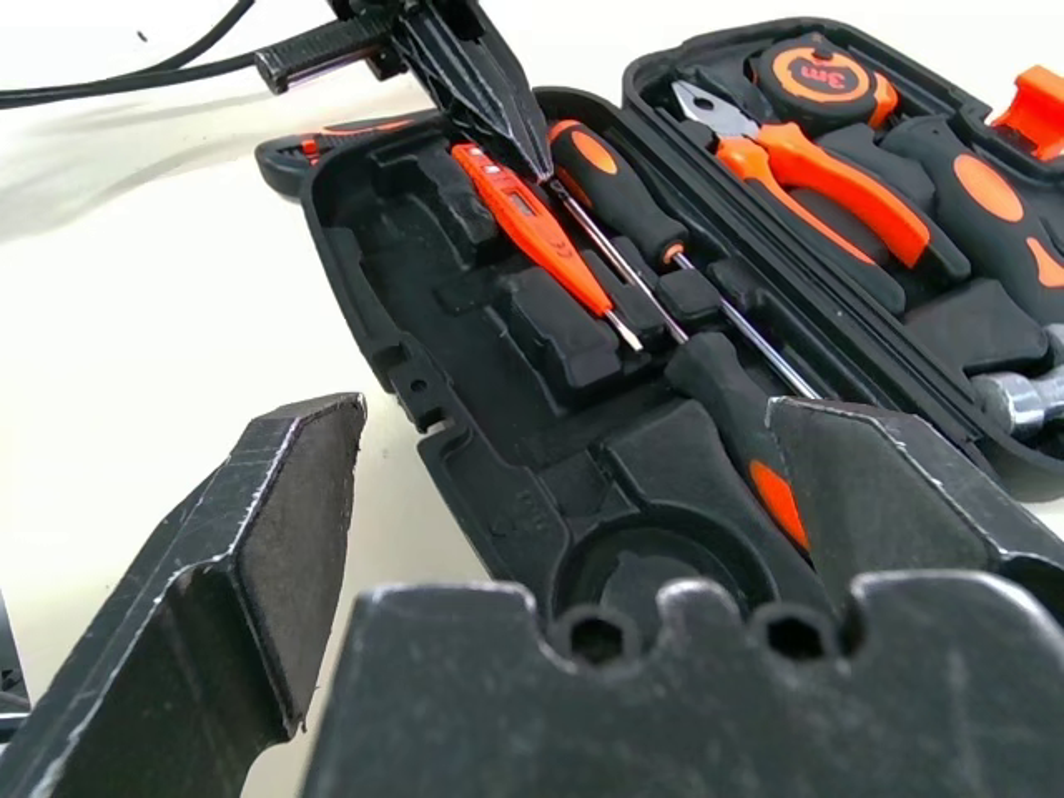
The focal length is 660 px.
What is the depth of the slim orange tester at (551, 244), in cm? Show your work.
True size ~ 1.6 cm
Edges: (532, 260), (565, 233)
Size in the image = sqrt((565 - 532)**2 + (260 - 233)**2) = 43 px
Depth = focal length * true size / size in the image = 660 * 1.6 / 43 = 24.6 cm
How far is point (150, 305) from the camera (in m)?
0.260
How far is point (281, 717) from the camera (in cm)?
6.8
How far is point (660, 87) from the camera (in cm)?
30.6
